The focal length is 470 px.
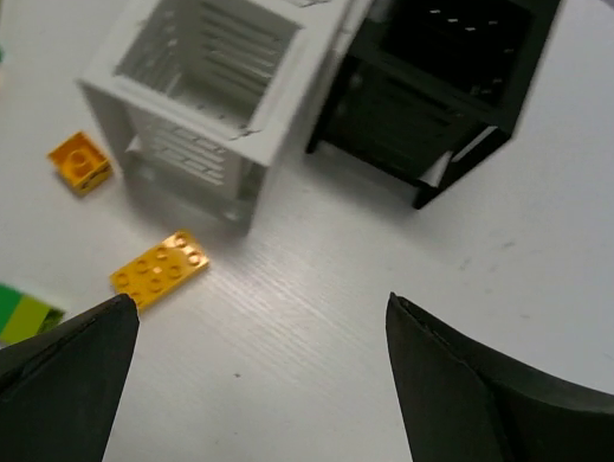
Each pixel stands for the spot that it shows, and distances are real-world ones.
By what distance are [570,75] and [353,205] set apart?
0.863 feet

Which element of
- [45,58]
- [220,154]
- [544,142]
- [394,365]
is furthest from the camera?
[544,142]

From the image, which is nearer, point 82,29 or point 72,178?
point 72,178

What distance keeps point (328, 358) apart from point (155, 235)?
159mm

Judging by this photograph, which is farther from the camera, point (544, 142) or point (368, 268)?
point (544, 142)

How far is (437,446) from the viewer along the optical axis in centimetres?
10.3

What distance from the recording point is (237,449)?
31.2 cm

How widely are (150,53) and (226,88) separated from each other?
0.089 metres

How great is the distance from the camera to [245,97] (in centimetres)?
35.4

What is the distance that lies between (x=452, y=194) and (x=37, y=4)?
38.1 centimetres

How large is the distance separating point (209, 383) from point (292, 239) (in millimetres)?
124

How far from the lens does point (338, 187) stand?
1.256ft

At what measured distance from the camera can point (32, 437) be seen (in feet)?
0.272

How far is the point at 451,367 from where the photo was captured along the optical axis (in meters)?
0.096

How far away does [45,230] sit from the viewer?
32.9 centimetres

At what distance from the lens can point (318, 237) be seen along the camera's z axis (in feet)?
1.207

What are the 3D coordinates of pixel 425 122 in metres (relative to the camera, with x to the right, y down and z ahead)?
(0.075, -0.069, 0.303)

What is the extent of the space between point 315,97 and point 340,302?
173 mm

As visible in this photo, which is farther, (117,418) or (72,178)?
(72,178)

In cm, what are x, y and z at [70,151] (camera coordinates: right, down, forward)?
(-17.4, -5.9, 33.3)

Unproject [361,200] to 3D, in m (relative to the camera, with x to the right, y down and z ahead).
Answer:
(0.044, -0.024, 0.384)

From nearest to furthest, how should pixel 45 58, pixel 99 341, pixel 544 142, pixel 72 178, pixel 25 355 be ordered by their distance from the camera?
pixel 25 355 → pixel 99 341 → pixel 72 178 → pixel 45 58 → pixel 544 142

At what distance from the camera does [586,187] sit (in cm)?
42.9
